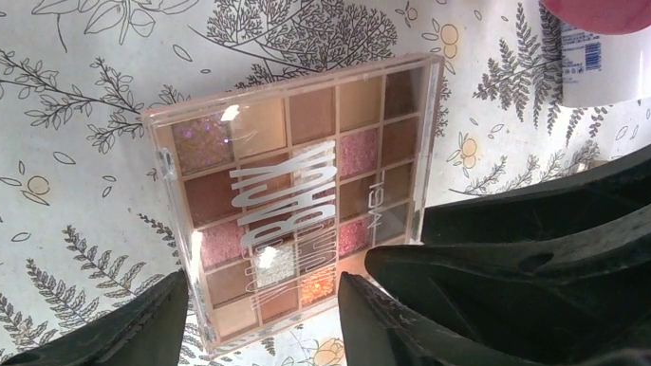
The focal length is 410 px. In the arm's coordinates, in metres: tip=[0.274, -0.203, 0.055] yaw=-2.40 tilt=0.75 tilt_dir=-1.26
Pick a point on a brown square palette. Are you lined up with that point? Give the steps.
Brown square palette: pixel (298, 190)
Where the gripper would land, going straight down: (259, 274)
Error right in the picture ≈ 0.012 m
Error up in the picture ≈ 0.034 m
Picture right, in the arm's axes = (cos(yaw), sin(yaw)) = (cos(-2.40), sin(-2.40)) = (-0.737, -0.675)
Picture up, in the arm's axes = (-sin(yaw), cos(yaw)) = (0.675, -0.737)
Move = error right × picture right + error up × picture up = 0.012 × (-0.737, -0.675) + 0.034 × (0.675, -0.737) = (0.014, -0.033) m
Target = tip + move = (0.274, -0.203) + (0.014, -0.033) = (0.288, -0.236) m
Length of the move = √(0.014² + (-0.033)²) = 0.036 m
Lined up (within 0.02 m)? 0.036 ≥ 0.02, so no
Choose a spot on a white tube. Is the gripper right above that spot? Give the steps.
White tube: pixel (612, 57)
Where the gripper would land, going straight down: (259, 274)
Error right in the picture ≈ 0.185 m
Error up in the picture ≈ 0.094 m
Picture right, in the arm's axes = (cos(yaw), sin(yaw)) = (cos(-2.40), sin(-2.40)) = (-0.737, -0.675)
Picture up, in the arm's axes = (-sin(yaw), cos(yaw)) = (0.675, -0.737)
Move = error right × picture right + error up × picture up = 0.185 × (-0.737, -0.675) + 0.094 × (0.675, -0.737) = (-0.073, -0.194) m
Target = tip + move = (0.274, -0.203) + (-0.073, -0.194) = (0.201, -0.397) m
Length of the move = √((-0.073)² + (-0.194)²) = 0.207 m
Lined up (within 0.02 m)? 0.207 ≥ 0.02, so no
